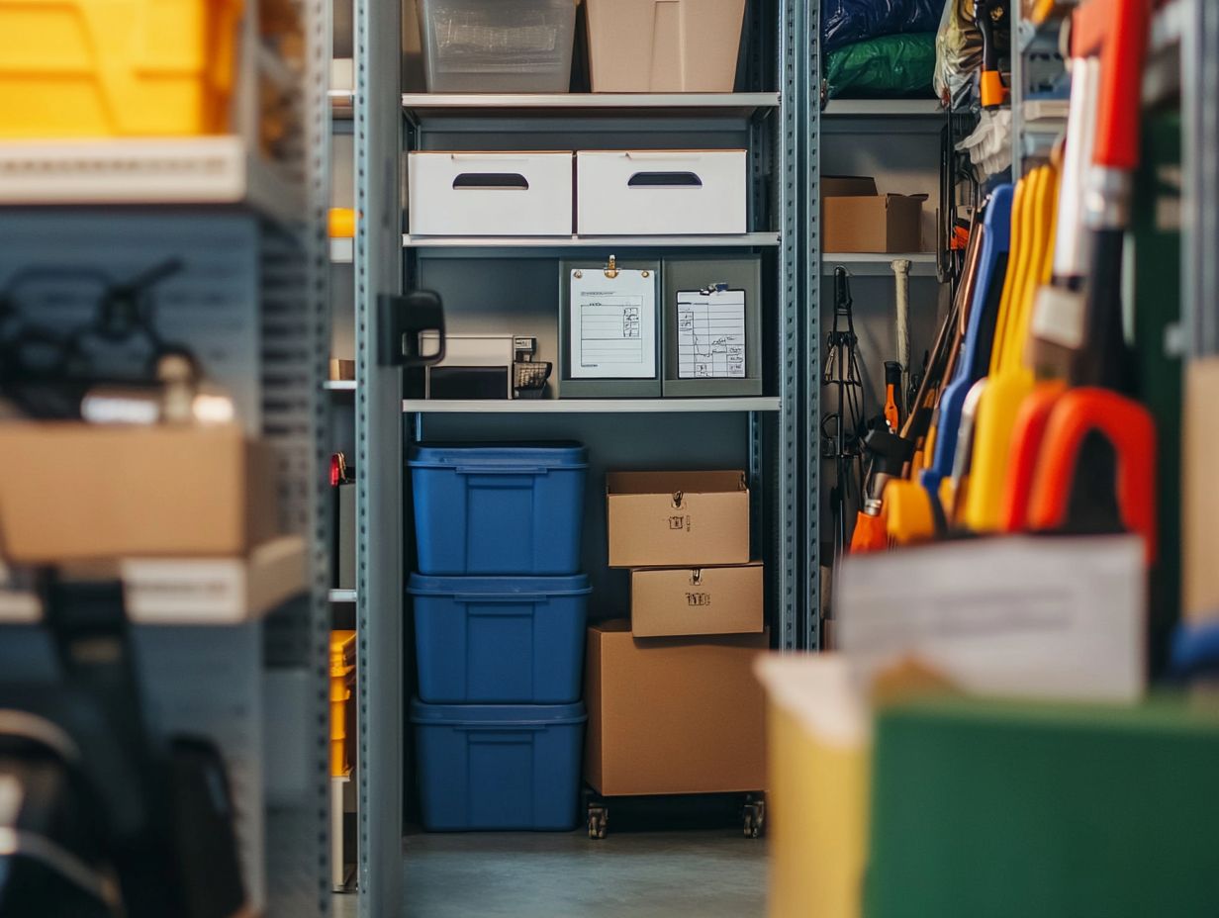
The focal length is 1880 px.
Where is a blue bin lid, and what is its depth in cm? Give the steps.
Location: (499, 584)
Opposite edges: (406, 584), (592, 589)
Apparent size = √((592 - 406)² + (589 - 584)²) = 186 px
Actual size ≈ 45.6 cm
Depth = focal length · actual size / apparent size = 1880 · 45.6 / 186 = 460.9 cm
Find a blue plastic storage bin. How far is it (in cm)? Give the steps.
Location: (499, 507)
Opposite edges: (415, 507), (583, 507)
Apparent size = 583 - 415 = 168 px
Actual size ≈ 41.4 cm
Depth = focal length · actual size / apparent size = 1880 · 41.4 / 168 = 463.3 cm
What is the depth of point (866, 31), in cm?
466.9
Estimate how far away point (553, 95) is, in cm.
464.2
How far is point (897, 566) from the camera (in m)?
2.577
